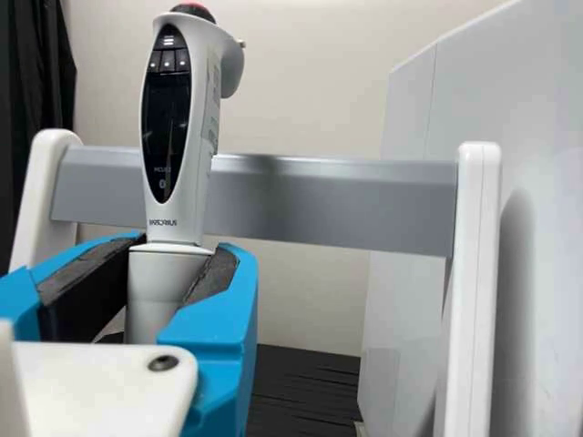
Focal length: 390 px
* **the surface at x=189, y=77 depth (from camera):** 12.4 cm
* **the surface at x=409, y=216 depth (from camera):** 21.0 cm
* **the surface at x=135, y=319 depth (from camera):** 12.2 cm
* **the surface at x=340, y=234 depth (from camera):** 21.8 cm
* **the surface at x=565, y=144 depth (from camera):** 18.8 cm
